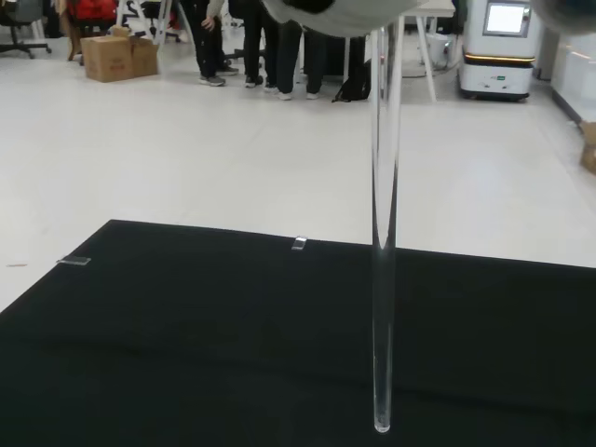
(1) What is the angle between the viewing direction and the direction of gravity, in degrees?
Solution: 66°.
